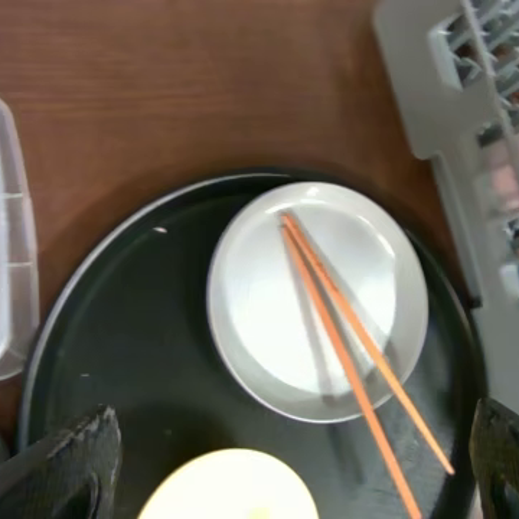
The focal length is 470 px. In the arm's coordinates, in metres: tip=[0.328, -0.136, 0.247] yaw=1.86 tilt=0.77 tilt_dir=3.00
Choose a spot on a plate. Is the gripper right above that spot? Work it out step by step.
Plate: at (264, 319)
Going straight down, the gripper lands at: (157, 384)
Offset right in the image ≈ 0.076 m
Offset up in the image ≈ 0.049 m
Image right, in the arm's axes = (cos(yaw), sin(yaw)) = (cos(1.86), sin(1.86)) = (-0.285, 0.958)
Image up, in the arm's axes = (-sin(yaw), cos(yaw)) = (-0.958, -0.285)
Move = offset right · image right + offset up · image up = 0.076 · (-0.285, 0.958) + 0.049 · (-0.958, -0.285) = (-0.069, 0.059) m
Target = tip + move = (0.328, -0.136) + (-0.069, 0.059) = (0.259, -0.077) m
Distance to move = √((-0.069)² + 0.059²) = 0.091 m
Lined up (within 0.02 m)? 0.091 ≥ 0.02, so no
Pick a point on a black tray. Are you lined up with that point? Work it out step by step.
Black tray: at (127, 358)
Going straight down, the gripper lands at: (157, 384)
Offset right in the image ≈ -0.022 m
Offset up in the image ≈ 0.017 m
Image right, in the arm's axes = (cos(yaw), sin(yaw)) = (cos(1.86), sin(1.86)) = (-0.285, 0.958)
Image up, in the arm's axes = (-sin(yaw), cos(yaw)) = (-0.958, -0.285)
Move = offset right · image right + offset up · image up = -0.022 · (-0.285, 0.958) + 0.017 · (-0.958, -0.285) = (-0.010, -0.026) m
Target = tip + move = (0.328, -0.136) + (-0.010, -0.026) = (0.318, -0.162) m
Distance to move = √((-0.010)² + (-0.026)²) = 0.028 m
Lined up (within 0.02 m)? 0.028 ≥ 0.02, so no
